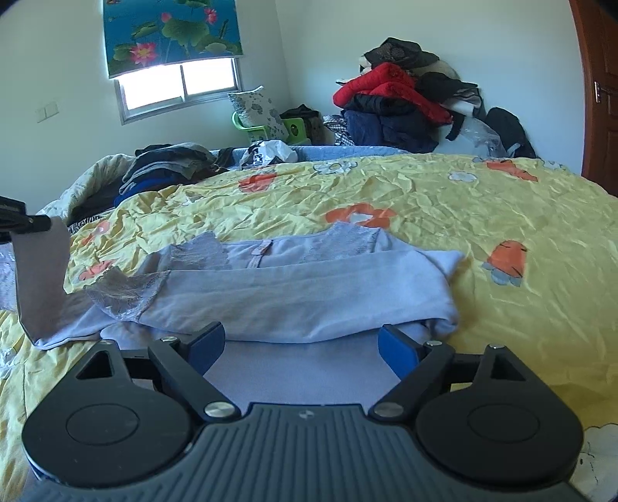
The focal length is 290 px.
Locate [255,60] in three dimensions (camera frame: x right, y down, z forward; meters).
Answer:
(-0.466, -1.871, 2.236)

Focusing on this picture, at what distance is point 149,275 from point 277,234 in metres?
0.176

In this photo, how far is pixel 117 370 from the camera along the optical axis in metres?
0.063

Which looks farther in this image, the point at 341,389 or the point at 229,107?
the point at 229,107

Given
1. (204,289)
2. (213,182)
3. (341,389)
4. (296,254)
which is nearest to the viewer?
(341,389)

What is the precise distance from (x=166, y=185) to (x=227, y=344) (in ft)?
2.103

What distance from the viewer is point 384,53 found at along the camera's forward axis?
1354mm

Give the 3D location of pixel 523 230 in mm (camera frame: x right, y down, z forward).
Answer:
(288, -37, 296)

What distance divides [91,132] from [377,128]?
191.3cm

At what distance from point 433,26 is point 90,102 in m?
2.500

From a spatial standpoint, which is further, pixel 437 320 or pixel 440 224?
pixel 440 224

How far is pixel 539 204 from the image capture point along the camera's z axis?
13.75 inches

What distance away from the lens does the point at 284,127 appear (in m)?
2.209

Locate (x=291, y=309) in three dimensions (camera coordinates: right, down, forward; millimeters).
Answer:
(-11, 43, 238)

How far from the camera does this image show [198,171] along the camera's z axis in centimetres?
77.8

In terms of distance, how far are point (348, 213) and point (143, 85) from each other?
7.204 ft

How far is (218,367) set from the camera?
7.86 inches

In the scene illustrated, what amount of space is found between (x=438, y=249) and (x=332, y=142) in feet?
7.722

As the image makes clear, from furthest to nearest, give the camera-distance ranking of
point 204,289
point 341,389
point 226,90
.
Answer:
point 226,90 > point 204,289 > point 341,389

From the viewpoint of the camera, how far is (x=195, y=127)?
81.09 inches

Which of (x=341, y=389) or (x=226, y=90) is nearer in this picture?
(x=341, y=389)

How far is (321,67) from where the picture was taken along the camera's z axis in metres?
2.217

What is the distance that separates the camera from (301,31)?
2.132m
